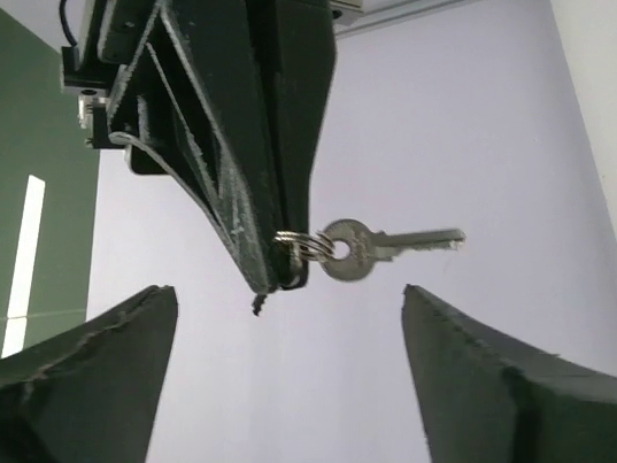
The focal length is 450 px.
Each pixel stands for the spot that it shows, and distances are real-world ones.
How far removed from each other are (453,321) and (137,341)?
7.3 centimetres

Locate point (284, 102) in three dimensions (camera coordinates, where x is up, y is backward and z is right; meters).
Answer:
(0.034, -0.120, -0.006)

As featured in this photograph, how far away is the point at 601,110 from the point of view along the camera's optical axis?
603 millimetres

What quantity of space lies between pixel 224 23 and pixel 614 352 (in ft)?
2.215

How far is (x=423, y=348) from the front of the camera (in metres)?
0.108

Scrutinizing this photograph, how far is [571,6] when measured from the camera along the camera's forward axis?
0.654 meters

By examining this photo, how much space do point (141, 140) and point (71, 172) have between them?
65.39 inches

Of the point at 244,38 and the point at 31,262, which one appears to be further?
the point at 31,262

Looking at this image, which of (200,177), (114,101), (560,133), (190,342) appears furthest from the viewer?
(190,342)

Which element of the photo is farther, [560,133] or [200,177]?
[560,133]

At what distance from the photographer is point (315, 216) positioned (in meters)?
0.800

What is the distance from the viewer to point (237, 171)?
11.2 cm

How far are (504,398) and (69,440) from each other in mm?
70

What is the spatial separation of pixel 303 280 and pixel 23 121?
2.073 meters

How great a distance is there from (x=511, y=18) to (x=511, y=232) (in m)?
0.380

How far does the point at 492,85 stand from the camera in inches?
29.99

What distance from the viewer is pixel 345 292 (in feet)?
2.423

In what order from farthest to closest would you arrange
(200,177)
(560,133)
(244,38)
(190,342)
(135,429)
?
1. (190,342)
2. (560,133)
3. (200,177)
4. (244,38)
5. (135,429)

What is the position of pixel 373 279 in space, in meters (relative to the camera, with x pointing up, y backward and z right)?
(-0.078, -0.730, 0.105)

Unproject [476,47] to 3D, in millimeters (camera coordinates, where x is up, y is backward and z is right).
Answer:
(317, -793, 288)

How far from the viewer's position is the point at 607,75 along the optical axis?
56.9 centimetres

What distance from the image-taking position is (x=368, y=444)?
660 millimetres

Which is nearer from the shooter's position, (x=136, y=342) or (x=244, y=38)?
(x=136, y=342)
